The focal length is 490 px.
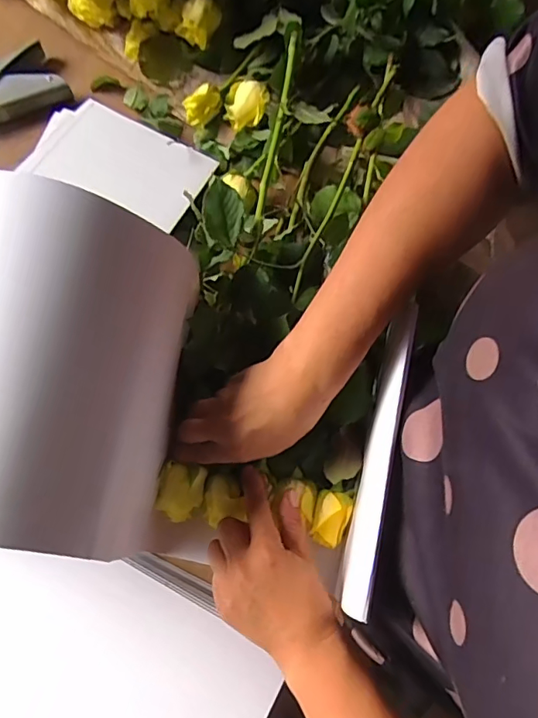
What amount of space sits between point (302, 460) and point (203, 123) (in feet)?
1.29

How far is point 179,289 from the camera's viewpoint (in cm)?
34.6

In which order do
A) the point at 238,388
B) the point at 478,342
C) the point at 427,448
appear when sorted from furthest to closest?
the point at 238,388
the point at 427,448
the point at 478,342

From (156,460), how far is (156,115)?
422mm

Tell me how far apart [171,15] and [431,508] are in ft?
1.90

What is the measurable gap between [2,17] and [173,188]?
1.009 ft

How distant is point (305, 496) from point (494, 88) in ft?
0.90

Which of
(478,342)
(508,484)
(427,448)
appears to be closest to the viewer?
(508,484)

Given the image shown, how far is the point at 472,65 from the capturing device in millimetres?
624

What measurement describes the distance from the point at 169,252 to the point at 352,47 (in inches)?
15.40

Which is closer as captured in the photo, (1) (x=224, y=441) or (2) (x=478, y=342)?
(2) (x=478, y=342)

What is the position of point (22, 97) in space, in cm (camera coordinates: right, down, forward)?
(-27.3, -27.4, 56.8)

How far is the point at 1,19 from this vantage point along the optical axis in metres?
0.62

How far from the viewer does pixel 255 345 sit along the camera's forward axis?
1.357ft

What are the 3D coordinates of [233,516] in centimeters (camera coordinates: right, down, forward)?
(-2.9, 12.6, 36.1)

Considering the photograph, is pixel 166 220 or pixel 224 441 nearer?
pixel 224 441

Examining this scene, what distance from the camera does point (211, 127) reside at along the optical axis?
0.58 meters

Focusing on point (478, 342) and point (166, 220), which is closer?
point (478, 342)

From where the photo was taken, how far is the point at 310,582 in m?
0.32

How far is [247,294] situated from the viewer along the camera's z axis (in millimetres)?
408

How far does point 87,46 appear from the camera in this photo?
612mm

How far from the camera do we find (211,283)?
1.662 ft

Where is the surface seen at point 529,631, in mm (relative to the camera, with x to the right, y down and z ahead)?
(101, 109, 185)
